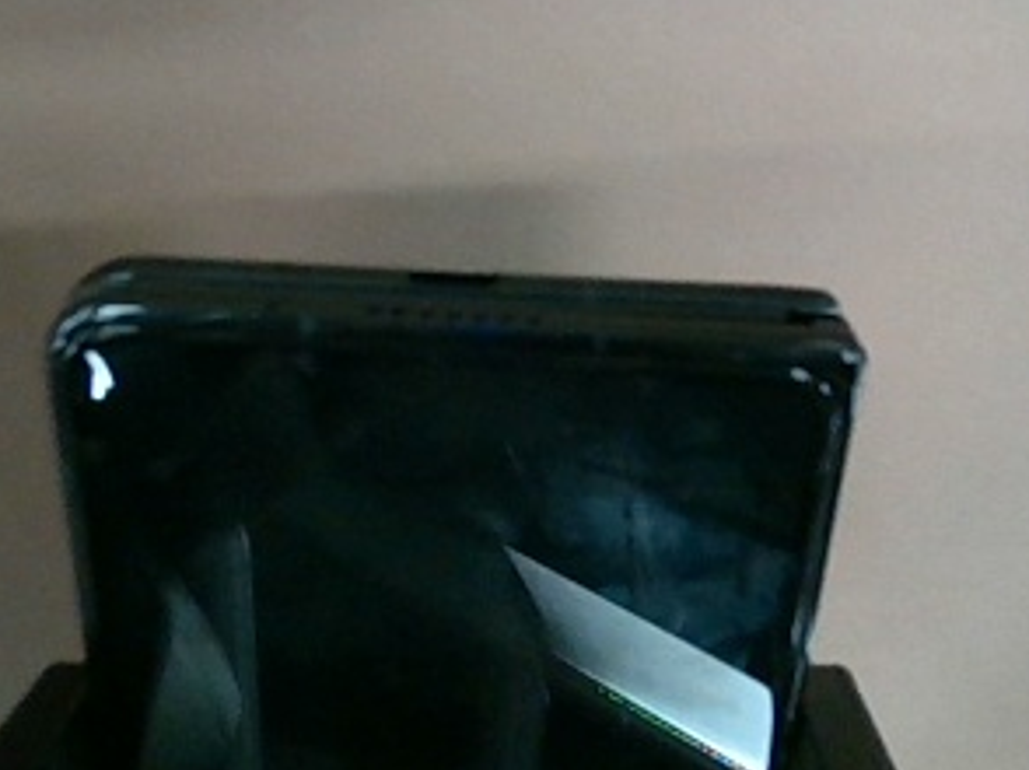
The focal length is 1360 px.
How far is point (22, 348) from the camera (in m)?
0.159
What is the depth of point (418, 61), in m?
0.169
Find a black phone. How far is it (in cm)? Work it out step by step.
Position in the image: (456, 554)
Endpoints: (89, 644), (803, 644)
Size in the image = 803 - 89 = 714 px
Actual size ≈ 6.8 cm
Distance = focal length × actual size / size in the image = 1360 × 6.8 / 714 = 13.0 cm
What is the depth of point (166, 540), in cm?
12.3
